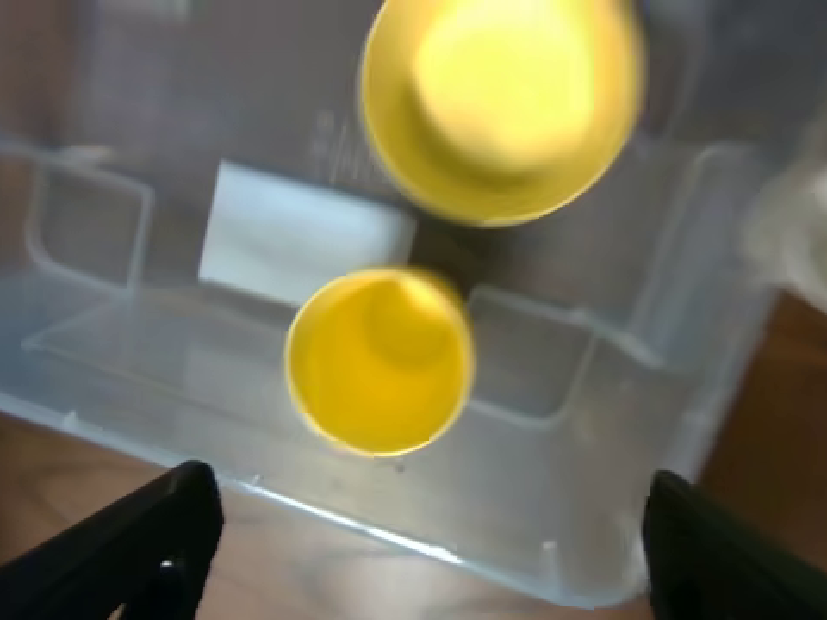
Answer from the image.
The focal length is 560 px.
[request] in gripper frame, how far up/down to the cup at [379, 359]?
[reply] In the end effector's frame, the vertical correction needed to align with the cup at [379, 359] is 7.4 cm down.
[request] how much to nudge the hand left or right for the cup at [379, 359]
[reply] Centering the tool tip on the cup at [379, 359] calls for a sideways translation of 2.4 cm to the left.
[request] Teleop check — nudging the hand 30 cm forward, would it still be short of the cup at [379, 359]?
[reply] no
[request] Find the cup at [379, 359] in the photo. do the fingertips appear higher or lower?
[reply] The fingertips are lower in the photo.
